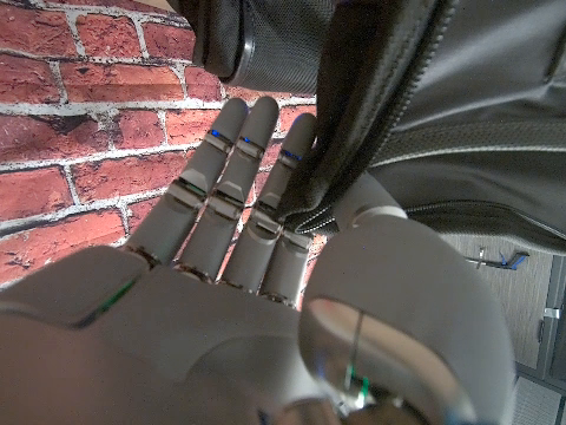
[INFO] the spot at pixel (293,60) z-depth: 21.2 centimetres
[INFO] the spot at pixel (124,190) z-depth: 43.9 centimetres
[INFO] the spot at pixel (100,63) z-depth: 40.5 centimetres
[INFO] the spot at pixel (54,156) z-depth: 36.0 centimetres
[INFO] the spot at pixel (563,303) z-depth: 156.9 centimetres
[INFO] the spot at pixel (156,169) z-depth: 47.4 centimetres
